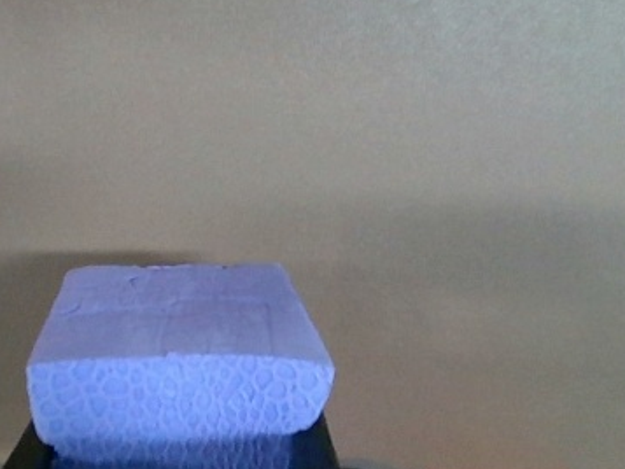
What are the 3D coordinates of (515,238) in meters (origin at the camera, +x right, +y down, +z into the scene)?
(0.073, 0.001, 0.259)

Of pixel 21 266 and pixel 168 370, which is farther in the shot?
pixel 21 266

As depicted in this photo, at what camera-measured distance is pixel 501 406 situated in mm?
275

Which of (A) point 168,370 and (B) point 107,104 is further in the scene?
(B) point 107,104

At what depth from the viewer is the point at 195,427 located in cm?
13.3

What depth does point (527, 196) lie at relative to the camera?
0.256 metres

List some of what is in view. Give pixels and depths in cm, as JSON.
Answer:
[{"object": "purple block", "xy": [181, 364], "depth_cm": 12.9}]

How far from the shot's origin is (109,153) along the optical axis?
0.222m

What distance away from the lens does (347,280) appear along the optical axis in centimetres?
25.0

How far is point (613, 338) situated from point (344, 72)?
0.146 meters

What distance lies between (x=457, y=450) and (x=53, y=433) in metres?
0.184

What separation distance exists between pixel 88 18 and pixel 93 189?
0.189 feet

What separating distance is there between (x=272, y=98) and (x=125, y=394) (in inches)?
5.05

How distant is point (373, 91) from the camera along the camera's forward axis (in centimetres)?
23.5

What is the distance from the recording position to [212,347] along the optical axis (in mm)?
134

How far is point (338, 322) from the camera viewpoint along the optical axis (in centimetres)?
25.3

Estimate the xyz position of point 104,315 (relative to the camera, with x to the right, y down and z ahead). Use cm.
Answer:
(-4.5, 1.8, 14.5)
